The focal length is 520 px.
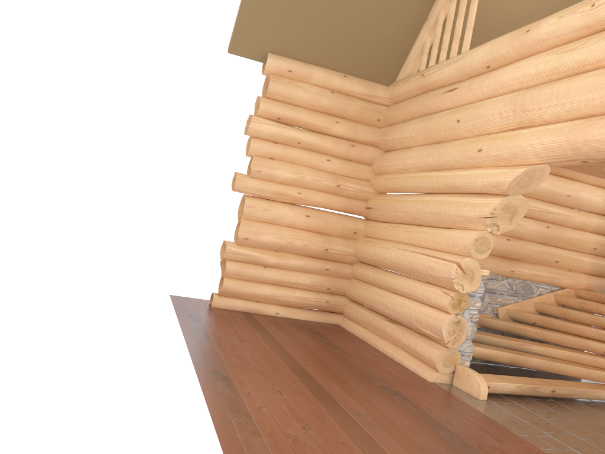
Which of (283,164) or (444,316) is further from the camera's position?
(283,164)

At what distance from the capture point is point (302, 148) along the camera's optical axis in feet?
29.8

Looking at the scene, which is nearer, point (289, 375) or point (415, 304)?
point (289, 375)

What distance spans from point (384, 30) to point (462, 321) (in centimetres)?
502

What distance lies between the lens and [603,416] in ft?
21.3

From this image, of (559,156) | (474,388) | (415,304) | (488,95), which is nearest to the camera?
(559,156)

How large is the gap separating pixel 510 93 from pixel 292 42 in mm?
3844

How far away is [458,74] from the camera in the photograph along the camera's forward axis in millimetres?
7458

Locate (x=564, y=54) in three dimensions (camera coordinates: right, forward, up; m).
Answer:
(2.75, 5.50, 1.81)

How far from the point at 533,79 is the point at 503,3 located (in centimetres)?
346

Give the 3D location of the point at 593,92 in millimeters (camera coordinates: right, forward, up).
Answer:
(2776, 4998, 1282)

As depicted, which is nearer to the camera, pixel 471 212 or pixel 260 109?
pixel 471 212

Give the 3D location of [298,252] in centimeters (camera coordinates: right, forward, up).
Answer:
(-7, 918, -45)

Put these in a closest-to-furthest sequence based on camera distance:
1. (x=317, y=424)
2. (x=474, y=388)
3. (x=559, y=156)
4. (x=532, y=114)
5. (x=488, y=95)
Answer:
(x=317, y=424) → (x=559, y=156) → (x=532, y=114) → (x=474, y=388) → (x=488, y=95)

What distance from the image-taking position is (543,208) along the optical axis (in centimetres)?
837

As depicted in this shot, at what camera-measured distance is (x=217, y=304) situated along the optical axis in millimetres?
8813

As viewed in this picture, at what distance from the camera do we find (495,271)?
8.24 metres

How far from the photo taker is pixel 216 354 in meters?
5.95

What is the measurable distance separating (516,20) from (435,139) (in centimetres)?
302

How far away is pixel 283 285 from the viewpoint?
30.2 feet

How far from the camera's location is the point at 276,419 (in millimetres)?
4352

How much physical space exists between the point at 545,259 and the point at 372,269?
109 inches

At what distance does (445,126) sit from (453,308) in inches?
101
